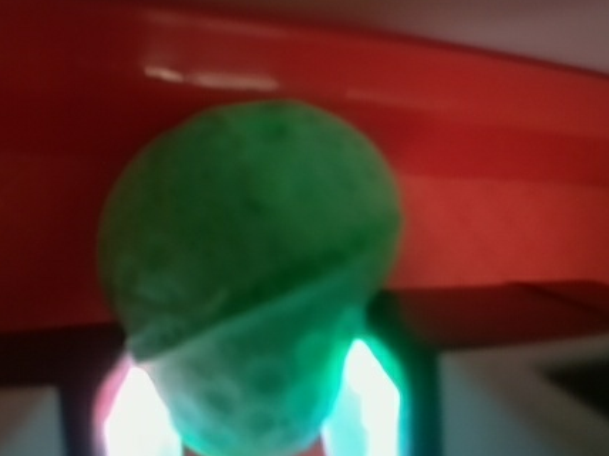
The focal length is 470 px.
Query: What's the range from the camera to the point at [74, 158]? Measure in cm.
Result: It's 7.3 centimeters away.
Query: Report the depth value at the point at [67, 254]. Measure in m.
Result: 0.075 meters, roughly.
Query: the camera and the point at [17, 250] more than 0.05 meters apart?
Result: Yes.
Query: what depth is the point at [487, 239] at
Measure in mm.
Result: It's about 106 millimeters away.
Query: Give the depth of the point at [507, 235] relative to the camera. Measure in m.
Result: Its depth is about 0.108 meters.
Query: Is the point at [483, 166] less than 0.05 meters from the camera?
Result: No.
